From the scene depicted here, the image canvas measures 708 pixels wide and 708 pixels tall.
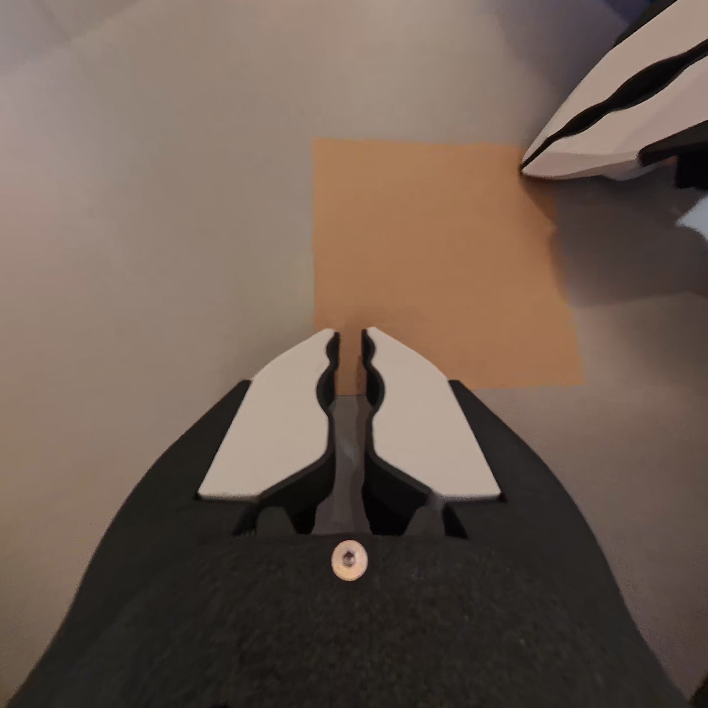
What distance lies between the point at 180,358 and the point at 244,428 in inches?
3.95

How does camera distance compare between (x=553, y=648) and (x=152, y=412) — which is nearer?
(x=553, y=648)

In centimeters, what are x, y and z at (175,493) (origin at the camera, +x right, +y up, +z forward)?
(-3.8, -2.9, 6.3)

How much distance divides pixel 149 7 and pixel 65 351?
0.701ft

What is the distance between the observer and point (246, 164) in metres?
0.173

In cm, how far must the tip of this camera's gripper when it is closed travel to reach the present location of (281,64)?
18.0

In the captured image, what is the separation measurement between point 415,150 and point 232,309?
0.148 meters

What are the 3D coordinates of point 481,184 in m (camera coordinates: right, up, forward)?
(0.079, 0.106, 0.185)

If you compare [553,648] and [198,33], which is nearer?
[553,648]

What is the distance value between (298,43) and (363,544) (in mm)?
268

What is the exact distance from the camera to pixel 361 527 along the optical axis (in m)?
0.151

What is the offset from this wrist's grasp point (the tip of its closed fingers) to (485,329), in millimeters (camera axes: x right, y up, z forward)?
(78, 4, 29)

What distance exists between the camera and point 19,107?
165 millimetres

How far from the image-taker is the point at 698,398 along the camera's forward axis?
17.7 centimetres

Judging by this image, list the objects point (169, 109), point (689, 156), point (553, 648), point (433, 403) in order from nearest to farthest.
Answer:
point (553, 648), point (433, 403), point (689, 156), point (169, 109)

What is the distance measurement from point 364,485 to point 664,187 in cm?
27.0

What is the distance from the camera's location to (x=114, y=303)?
6.12 inches

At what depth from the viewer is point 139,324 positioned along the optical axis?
15.5 cm

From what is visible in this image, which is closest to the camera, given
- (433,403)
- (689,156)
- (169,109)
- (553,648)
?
(553,648)

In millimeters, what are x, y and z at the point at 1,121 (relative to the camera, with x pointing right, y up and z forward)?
(-193, 128, 163)

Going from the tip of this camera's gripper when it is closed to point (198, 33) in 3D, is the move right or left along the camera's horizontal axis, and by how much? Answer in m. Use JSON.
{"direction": "left", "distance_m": 0.094}

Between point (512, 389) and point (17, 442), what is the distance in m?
0.253

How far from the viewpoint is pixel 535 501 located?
0.201ft

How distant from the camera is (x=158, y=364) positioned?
0.153 metres

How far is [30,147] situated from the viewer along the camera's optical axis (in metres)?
0.162

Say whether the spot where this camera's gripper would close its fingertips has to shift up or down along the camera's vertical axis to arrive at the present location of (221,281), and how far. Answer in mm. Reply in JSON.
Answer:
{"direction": "up", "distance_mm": 30}

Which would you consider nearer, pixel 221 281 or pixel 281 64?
pixel 221 281
